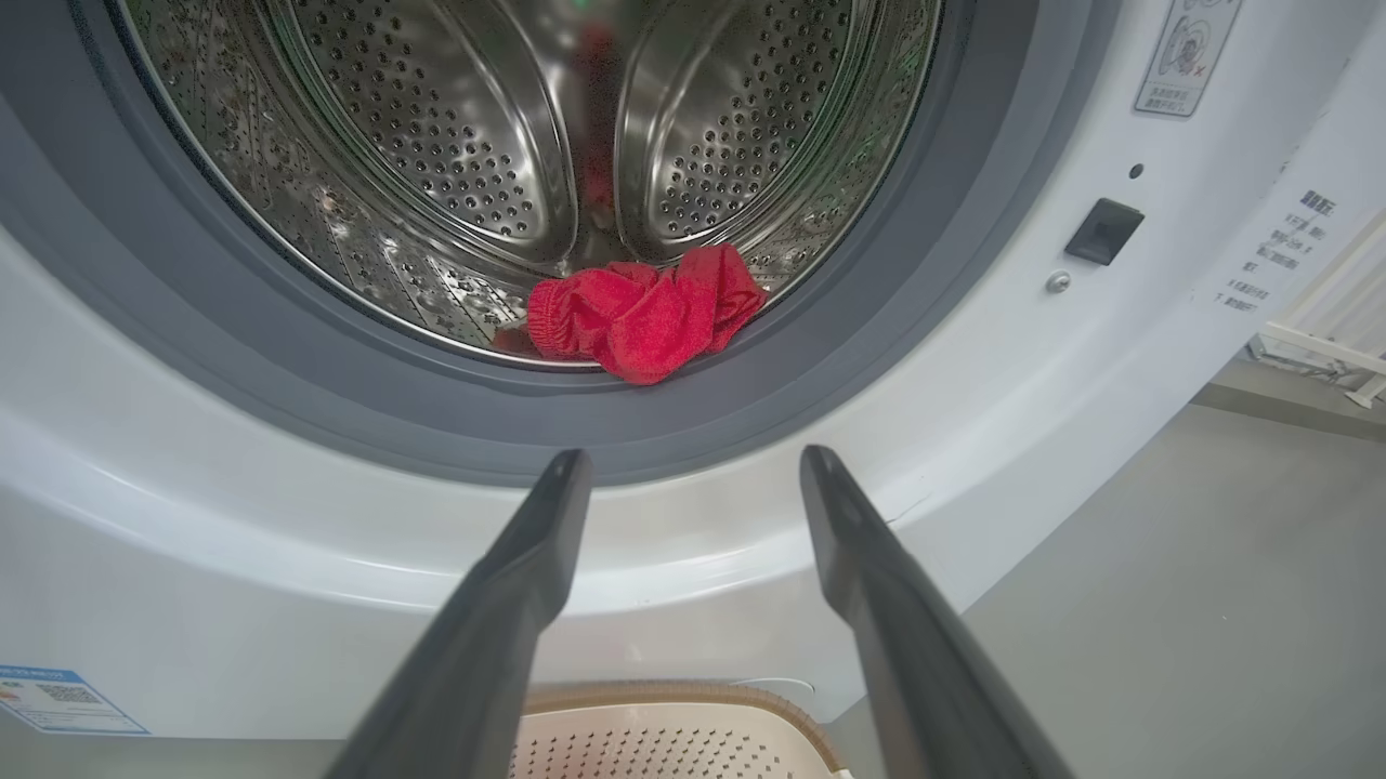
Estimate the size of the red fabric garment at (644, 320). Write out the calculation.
Actual span: about 11.9 cm
Edge pixels: (533, 340), (765, 300)
Span in pixels = sqrt((765 - 533)^2 + (340 - 300)^2) = 235 px
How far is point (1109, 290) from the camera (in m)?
0.202
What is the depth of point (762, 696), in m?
0.339
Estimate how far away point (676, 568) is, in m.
0.277
